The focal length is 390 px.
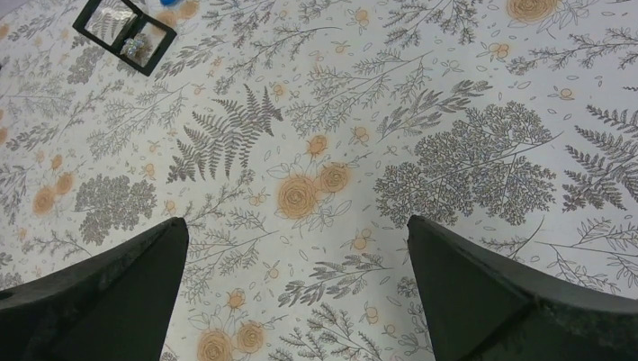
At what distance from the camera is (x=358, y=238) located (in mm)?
359

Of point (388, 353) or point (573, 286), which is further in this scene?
point (388, 353)

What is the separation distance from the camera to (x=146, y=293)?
0.108 metres

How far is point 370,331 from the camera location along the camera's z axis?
33.8 cm

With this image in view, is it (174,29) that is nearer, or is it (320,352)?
(320,352)

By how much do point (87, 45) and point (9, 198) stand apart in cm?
24.5

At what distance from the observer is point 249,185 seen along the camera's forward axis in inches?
16.00

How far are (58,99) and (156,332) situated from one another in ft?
1.828

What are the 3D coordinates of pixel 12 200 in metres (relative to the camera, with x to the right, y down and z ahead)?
(-0.432, 0.028, 0.521)

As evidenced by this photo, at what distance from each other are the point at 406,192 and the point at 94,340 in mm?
302

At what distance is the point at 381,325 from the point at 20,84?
24.91 inches

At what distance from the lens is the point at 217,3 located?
47.9cm

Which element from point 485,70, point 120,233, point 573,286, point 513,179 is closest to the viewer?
point 573,286

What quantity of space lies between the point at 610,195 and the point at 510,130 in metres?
0.086

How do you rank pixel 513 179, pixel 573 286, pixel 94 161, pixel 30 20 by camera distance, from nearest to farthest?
pixel 573 286
pixel 513 179
pixel 94 161
pixel 30 20

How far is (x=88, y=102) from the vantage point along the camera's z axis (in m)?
0.515

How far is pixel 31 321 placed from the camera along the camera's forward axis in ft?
0.203

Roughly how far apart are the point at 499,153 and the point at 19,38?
0.729 m

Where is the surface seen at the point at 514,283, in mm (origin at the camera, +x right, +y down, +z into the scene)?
(41, 22, 85)

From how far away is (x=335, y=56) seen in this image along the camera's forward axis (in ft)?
1.341

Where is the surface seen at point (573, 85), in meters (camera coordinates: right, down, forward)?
(0.211, -0.079, 0.331)

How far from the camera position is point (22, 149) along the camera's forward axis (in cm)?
53.8
